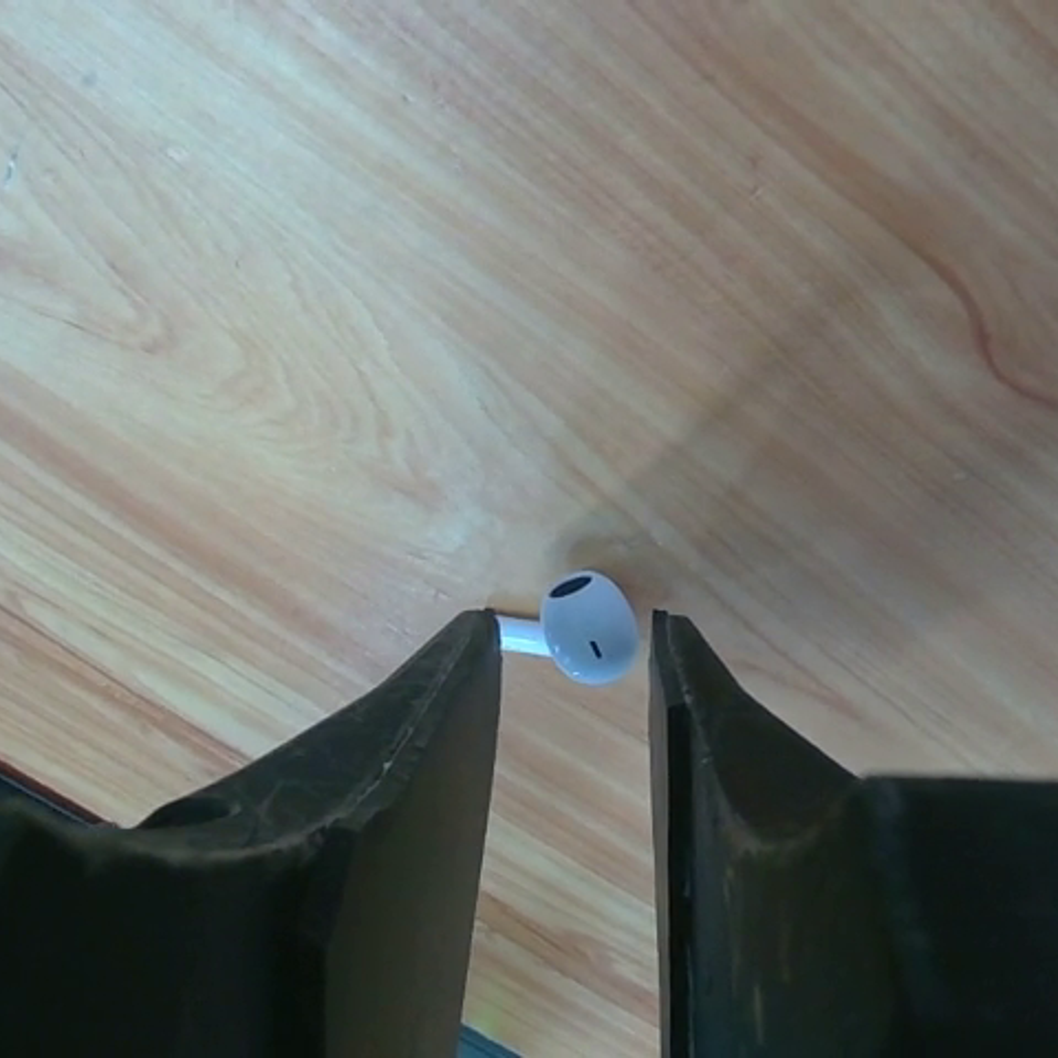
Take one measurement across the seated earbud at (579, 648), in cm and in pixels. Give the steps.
Actual span ≈ 1.8 cm
Opposite edges: (547, 595), (601, 684)
Span in the image = √((601 - 547)² + (684 - 595)²) = 104 px
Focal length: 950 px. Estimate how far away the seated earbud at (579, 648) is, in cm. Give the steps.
Distance = focal length × actual span / span in the image = 950 × 1.8 / 104 = 16.4 cm
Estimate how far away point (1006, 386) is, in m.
0.123
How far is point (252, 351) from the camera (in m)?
0.149
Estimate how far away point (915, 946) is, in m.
0.030
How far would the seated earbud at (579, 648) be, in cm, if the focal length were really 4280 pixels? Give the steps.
Distance = focal length × actual span / span in the image = 4280 × 1.8 / 104 = 74.1 cm
